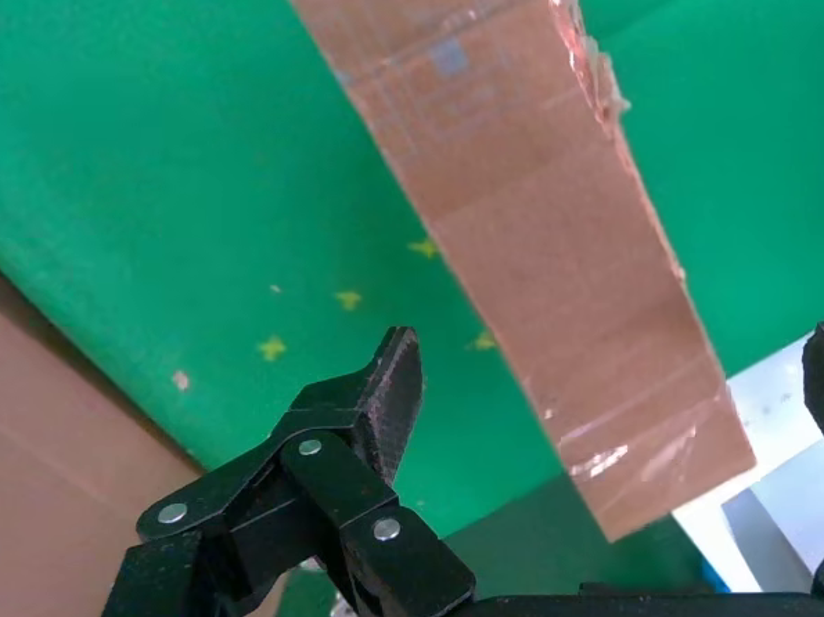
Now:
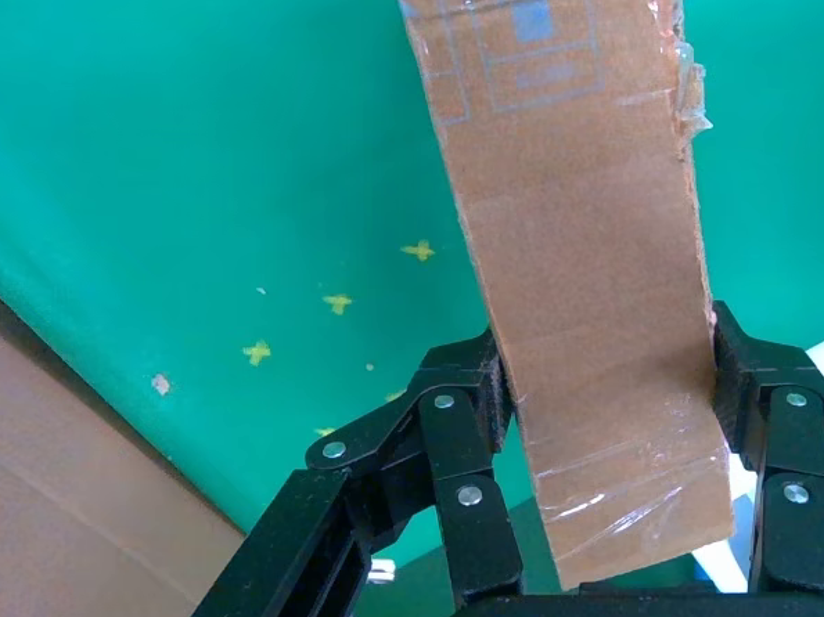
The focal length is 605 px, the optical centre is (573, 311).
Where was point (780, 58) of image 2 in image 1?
[767, 57]
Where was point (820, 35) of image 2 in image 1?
[805, 34]
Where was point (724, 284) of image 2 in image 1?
[721, 275]
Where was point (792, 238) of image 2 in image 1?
[784, 231]
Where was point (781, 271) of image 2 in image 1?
[774, 263]
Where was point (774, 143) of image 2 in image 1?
[764, 139]
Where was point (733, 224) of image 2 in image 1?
[725, 218]
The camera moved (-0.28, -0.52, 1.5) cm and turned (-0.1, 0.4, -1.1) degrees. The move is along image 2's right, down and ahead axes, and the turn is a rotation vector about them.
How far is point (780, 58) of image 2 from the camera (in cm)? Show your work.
In image 1: (767, 57)
Lens distortion: small
Corrected for the turn = (767, 57) rotated by (0.1, -0.4, 1.1) degrees = (767, 60)
Parallax in x = 767 - 780 = -13 px
Pixels from centre = 767 - 573 = 194 px
Depth = (focal length · move right - pixels from centre · move ahead) / parallax = (605 · (-0.28) - 194 · 1.5) / (-13) = (-169.4 - 291) / (-13) = -460.4 / (-13) = 35.4 cm
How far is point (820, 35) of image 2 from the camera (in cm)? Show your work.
In image 1: (805, 34)
Lens distortion: small
Corrected for the turn = (805, 34) rotated by (0.1, -0.4, 1.1) degrees = (806, 38)
Parallax in x = 806 - 820 = -14 px
Pixels from centre = 806 - 573 = 233 px
Depth = (focal length · move right - pixels from centre · move ahead) / parallax = (605 · (-0.28) - 233 · 1.5) / (-14) = (-169.4 - 349.5) / (-14) = -518.9 / (-14) = 37.1 cm
